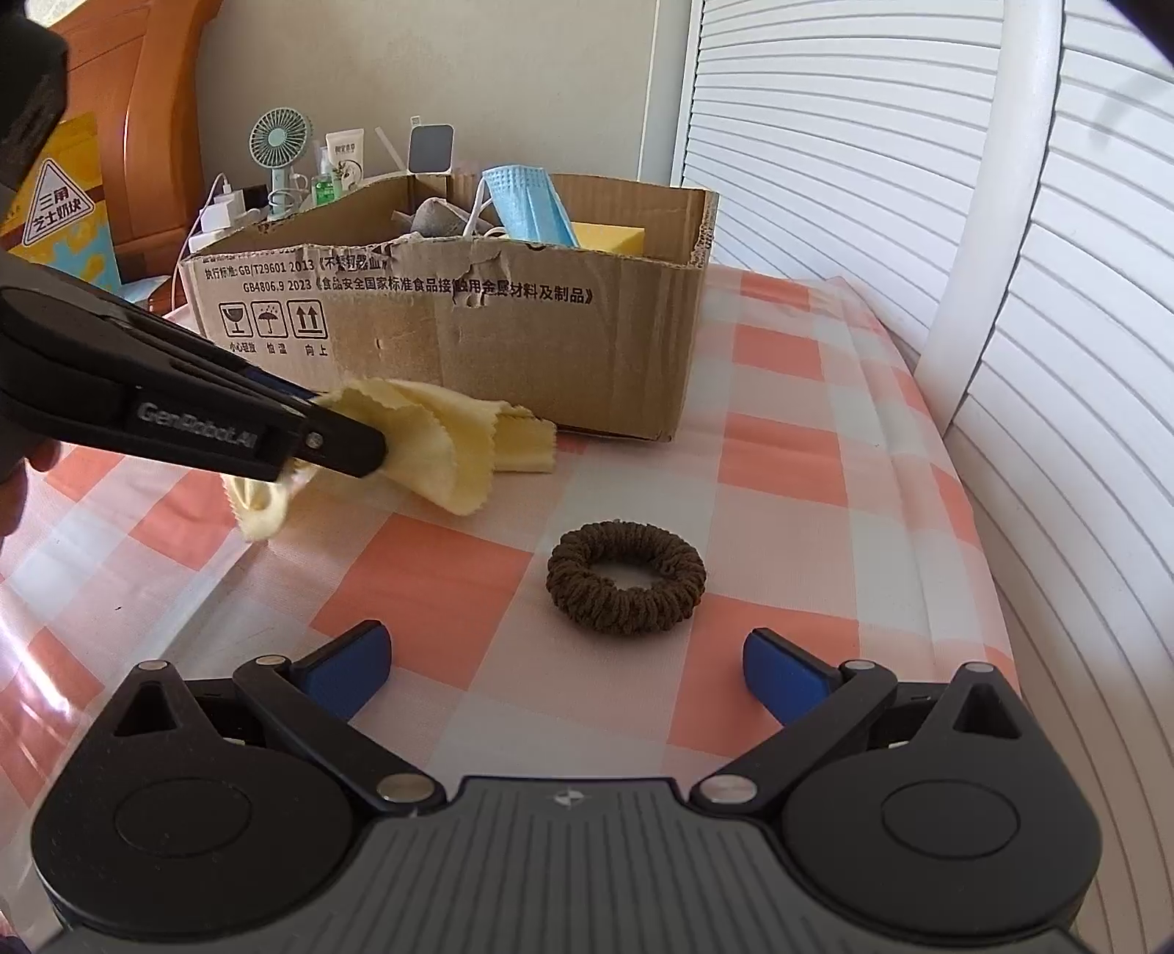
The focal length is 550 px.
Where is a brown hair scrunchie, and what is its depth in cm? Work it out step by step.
Location: (588, 597)
Edge pixels: (548, 569), (704, 588)
Apparent size = √((704 - 548)² + (588 - 569)²) = 157 px
Real size ≈ 4.6 cm
Depth = focal length · real size / apparent size = 550 · 4.6 / 157 = 16.1 cm
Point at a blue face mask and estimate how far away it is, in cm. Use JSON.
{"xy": [523, 197], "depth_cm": 19.4}
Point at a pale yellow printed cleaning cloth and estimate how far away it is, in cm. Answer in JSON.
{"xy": [446, 439], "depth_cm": 17.3}
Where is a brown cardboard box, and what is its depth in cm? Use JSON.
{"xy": [577, 336], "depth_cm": 19.2}
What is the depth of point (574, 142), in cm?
84.4
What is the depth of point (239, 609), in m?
0.154
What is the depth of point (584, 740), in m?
0.132
